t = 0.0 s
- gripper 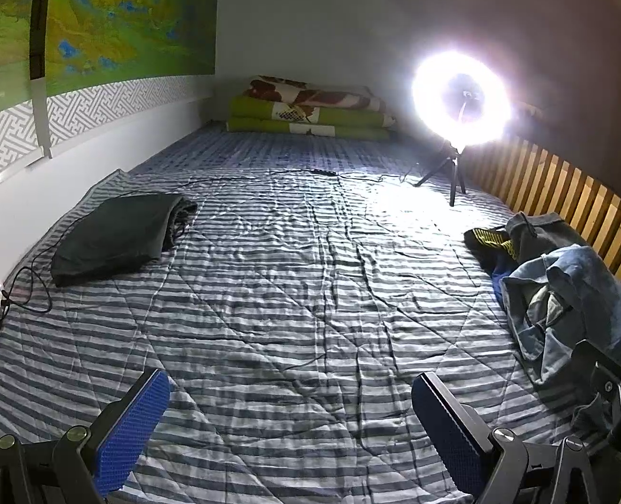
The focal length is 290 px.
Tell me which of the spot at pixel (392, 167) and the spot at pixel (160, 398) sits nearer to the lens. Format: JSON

{"result": "spot at pixel (160, 398)"}

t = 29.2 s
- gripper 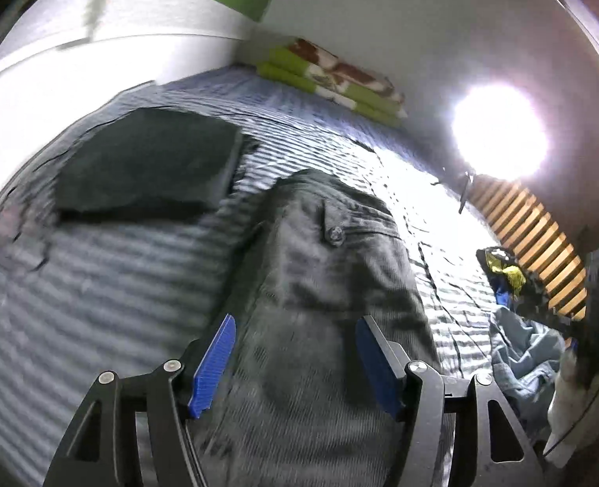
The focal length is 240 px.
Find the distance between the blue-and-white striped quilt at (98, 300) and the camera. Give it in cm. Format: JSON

{"result_cm": 17.4}

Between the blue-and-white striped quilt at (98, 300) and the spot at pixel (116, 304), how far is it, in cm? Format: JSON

{"result_cm": 2.3}

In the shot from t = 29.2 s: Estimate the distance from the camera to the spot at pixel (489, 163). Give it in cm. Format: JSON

{"result_cm": 63.0}

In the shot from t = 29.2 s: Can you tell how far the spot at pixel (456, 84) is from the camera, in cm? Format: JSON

{"result_cm": 120.9}

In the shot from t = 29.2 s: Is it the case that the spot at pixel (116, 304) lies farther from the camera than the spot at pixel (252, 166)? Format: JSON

{"result": false}

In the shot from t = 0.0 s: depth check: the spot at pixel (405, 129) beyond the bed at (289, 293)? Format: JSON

{"result": true}

